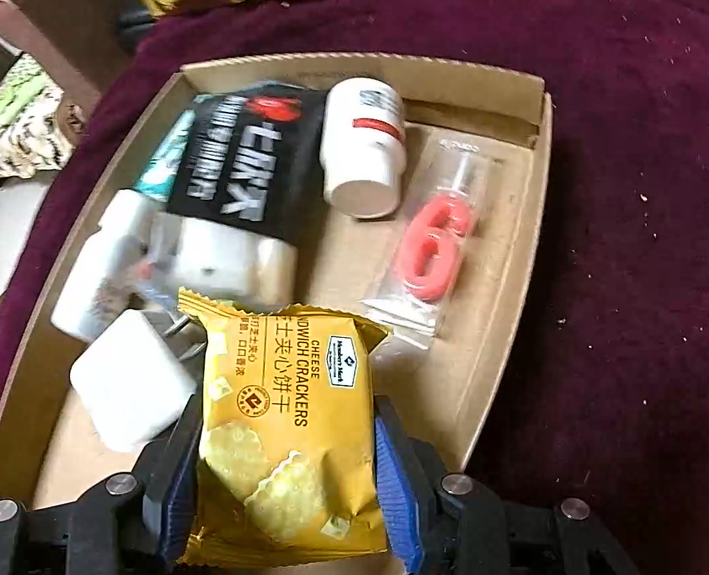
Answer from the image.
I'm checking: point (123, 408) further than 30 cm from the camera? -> No.
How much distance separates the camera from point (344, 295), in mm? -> Depth: 165 mm.
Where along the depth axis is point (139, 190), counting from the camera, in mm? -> It's roughly 195 mm from the lens.
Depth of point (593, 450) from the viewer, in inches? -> Somewhere near 4.8 in.
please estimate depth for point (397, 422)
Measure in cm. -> I'd say 10.2 cm.
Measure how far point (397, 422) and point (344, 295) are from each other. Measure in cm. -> Approximately 7.1 cm.
